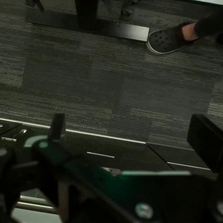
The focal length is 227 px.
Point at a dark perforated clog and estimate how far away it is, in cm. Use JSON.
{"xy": [164, 40], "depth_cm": 124.1}
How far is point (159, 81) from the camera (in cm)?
132.9
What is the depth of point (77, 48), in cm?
132.8
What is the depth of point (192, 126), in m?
0.158
